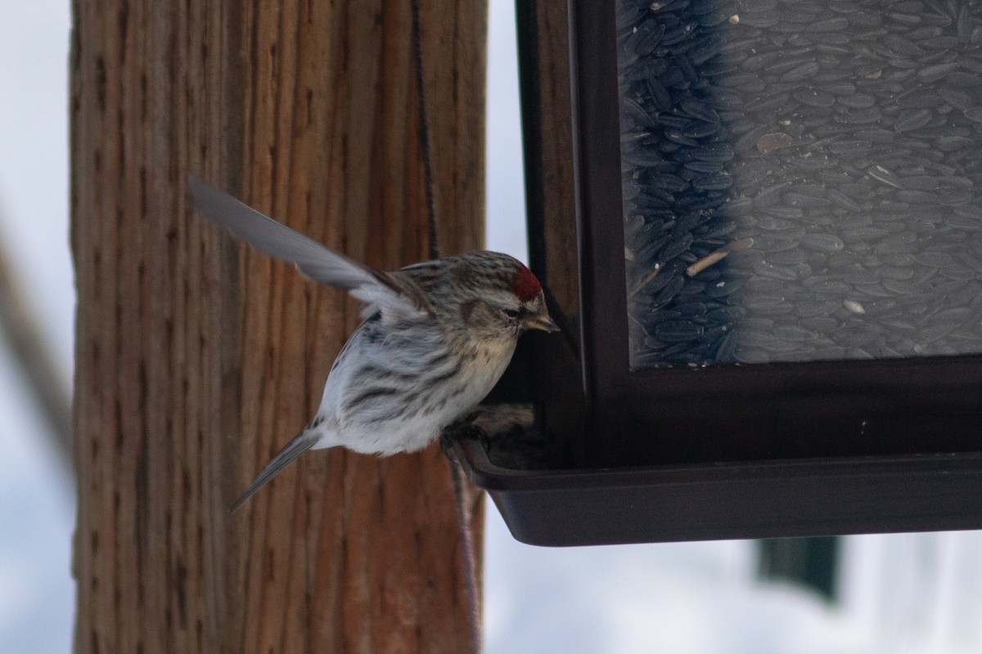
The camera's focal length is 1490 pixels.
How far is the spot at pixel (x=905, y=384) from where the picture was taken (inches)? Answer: 13.7 inches
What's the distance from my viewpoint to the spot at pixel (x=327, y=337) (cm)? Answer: 42.1 centimeters
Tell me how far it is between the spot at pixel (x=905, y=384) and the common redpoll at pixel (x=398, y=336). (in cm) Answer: 14.9 centimeters
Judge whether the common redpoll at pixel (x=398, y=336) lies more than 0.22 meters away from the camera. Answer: yes
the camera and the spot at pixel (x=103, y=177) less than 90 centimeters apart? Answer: yes
